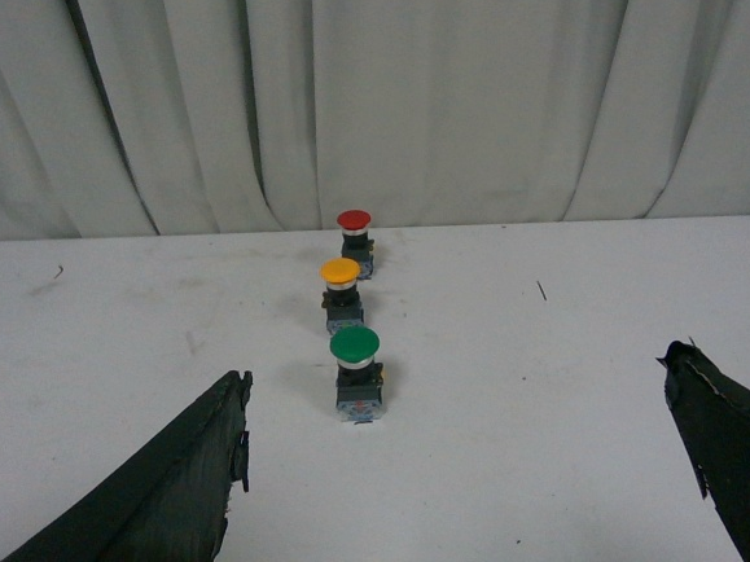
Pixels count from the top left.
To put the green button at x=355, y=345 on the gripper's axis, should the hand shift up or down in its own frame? Go down.
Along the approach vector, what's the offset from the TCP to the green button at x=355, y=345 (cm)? 23.3 cm forward.
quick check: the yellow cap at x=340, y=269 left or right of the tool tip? Left, as far as I can tell.
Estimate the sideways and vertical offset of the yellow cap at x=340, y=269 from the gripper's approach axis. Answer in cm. You'd move 6.1 cm left and 18.5 cm down.
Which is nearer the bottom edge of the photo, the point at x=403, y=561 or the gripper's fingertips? The point at x=403, y=561 is closer to the bottom edge than the gripper's fingertips.
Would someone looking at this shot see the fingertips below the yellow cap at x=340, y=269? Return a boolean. True.
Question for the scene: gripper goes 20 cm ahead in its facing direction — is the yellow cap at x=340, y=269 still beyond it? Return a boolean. true
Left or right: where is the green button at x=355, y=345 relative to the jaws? Pretty sure it's left.
